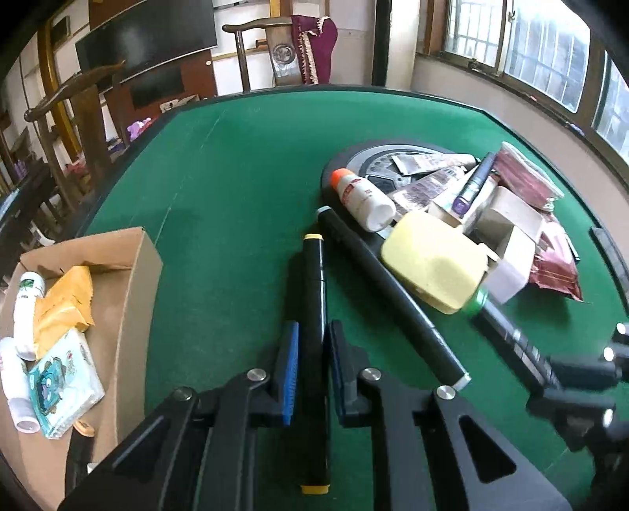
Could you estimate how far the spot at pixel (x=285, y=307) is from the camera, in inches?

Looks like 5.6 inches.

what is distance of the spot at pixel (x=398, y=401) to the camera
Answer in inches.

2.4 inches, roughly.

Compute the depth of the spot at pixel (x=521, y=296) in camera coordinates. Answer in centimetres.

I'd say 13.7 centimetres.

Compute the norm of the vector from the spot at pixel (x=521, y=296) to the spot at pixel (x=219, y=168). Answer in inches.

Around 12.4 inches, point to point.

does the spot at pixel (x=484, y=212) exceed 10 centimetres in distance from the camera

yes

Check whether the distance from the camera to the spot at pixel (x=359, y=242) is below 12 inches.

yes

